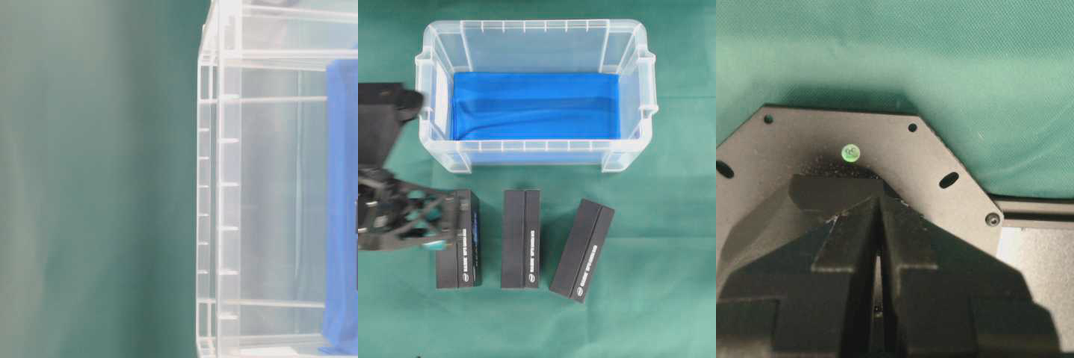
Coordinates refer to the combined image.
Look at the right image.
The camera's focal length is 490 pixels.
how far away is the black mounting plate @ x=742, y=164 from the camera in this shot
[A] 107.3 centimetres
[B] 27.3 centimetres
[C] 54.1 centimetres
B
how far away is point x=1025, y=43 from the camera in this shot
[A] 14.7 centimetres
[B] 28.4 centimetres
B
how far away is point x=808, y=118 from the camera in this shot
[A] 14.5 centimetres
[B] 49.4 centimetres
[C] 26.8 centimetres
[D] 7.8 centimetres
C
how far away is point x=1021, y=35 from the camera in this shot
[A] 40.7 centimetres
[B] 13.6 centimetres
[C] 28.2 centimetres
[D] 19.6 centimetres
C
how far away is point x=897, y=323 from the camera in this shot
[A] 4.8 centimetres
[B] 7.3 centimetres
B
